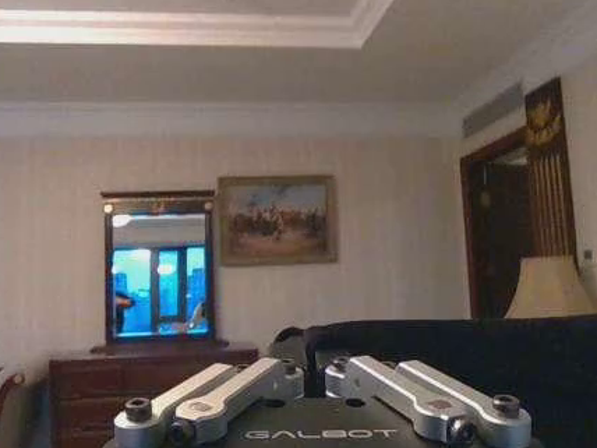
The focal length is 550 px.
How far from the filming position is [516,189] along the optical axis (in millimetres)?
3528

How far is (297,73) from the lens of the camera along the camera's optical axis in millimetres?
3211

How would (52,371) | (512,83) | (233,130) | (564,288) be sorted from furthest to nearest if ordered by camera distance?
(233,130), (512,83), (52,371), (564,288)

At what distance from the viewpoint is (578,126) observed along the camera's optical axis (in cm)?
271.4

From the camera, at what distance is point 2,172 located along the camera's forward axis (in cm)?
334.9

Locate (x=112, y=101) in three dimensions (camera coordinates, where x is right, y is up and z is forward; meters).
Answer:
(-1.192, 0.786, 3.458)

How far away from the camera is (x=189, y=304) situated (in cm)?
346.0

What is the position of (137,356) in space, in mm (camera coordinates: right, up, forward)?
(-877, -718, 2946)

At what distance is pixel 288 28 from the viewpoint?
9.172ft

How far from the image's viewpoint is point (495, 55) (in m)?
3.125

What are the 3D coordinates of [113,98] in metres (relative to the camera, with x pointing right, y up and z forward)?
(-1.164, 0.791, 3.404)

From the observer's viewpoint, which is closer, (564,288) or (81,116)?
(564,288)

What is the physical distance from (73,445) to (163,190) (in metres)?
1.582

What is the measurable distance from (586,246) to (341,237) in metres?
1.509

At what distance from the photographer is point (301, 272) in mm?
3640

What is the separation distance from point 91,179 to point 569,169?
2.747 m

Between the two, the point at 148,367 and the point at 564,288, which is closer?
the point at 564,288

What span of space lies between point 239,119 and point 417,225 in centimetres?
141.5

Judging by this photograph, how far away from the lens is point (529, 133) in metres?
3.043

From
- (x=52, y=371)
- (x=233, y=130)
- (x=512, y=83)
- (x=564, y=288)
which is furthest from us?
(x=233, y=130)

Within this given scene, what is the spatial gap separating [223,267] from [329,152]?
1.056 meters

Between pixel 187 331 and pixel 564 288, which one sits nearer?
pixel 564 288

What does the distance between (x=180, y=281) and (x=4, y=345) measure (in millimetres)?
1119
